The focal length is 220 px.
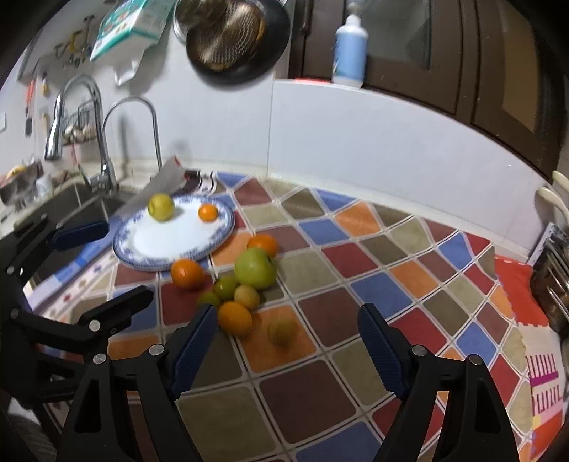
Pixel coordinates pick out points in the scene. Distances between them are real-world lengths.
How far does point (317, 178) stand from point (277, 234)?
151 millimetres

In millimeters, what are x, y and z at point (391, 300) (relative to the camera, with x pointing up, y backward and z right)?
(-74, -257, 136)

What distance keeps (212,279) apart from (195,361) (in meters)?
0.194

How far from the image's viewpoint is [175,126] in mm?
431

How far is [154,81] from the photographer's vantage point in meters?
0.362

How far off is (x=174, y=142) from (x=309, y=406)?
59.0cm

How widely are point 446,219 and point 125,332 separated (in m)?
0.560

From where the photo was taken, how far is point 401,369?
6.2cm

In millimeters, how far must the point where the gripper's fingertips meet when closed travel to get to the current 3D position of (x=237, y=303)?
97

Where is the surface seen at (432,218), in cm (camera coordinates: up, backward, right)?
(5.0, -36.6, 28.9)

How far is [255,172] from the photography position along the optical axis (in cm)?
44.7

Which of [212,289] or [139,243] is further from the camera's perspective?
[139,243]

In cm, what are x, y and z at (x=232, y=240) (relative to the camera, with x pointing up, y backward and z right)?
(0.6, -32.9, -8.5)

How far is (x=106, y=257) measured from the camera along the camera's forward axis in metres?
0.266

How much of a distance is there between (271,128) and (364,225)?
0.847ft

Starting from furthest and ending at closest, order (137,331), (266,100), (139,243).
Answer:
(266,100), (139,243), (137,331)

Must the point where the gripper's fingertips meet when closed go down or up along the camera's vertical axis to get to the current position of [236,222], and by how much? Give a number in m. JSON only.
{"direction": "up", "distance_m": 0.074}

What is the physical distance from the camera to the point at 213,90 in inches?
14.15

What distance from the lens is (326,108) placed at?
0.334 m

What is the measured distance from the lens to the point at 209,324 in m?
0.099

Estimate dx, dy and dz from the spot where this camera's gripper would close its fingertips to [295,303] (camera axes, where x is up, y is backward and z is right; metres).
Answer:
(-0.032, -0.118, 0.008)

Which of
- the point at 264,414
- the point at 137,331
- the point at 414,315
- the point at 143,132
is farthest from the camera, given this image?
the point at 143,132

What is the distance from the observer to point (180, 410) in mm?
133

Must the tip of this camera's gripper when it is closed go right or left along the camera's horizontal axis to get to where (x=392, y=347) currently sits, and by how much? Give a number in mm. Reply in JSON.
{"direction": "right", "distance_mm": 40}

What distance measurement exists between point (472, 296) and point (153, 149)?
2.630ft

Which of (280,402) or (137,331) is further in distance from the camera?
(137,331)

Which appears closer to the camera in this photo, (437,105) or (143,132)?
(437,105)
